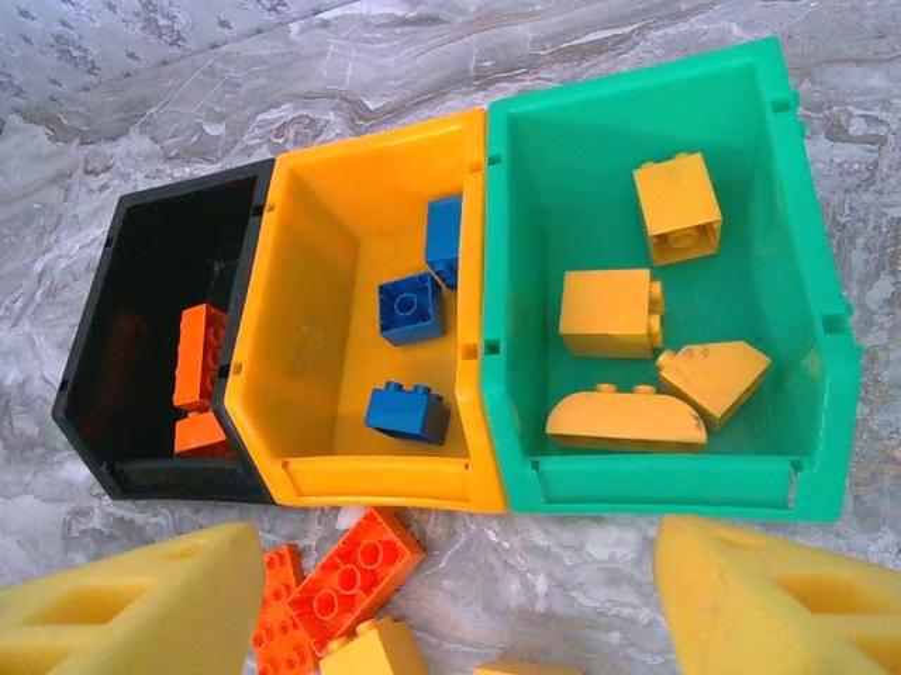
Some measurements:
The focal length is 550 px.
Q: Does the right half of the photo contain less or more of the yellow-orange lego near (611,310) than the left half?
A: More.
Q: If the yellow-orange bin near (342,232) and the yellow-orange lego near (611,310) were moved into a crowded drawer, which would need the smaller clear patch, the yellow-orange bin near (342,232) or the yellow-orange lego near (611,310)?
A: The yellow-orange lego.
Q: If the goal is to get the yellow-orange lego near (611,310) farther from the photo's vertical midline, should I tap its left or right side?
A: Left.
